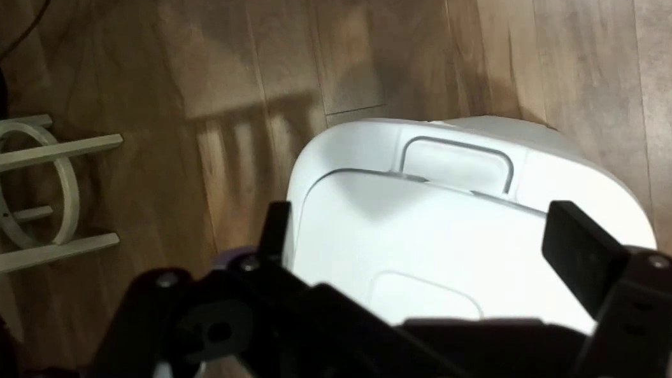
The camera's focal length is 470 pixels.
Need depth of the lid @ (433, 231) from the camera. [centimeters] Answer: It's 38.9 cm away.
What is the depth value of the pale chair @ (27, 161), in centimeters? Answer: Roughly 123.1 cm.
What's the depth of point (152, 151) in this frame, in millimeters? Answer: Point (152, 151) sits about 1383 mm away.
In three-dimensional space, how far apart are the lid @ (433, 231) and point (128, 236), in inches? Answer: I'd say 53.3 in.
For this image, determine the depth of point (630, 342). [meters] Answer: Estimated at 0.084 m.
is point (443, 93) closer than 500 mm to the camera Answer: no
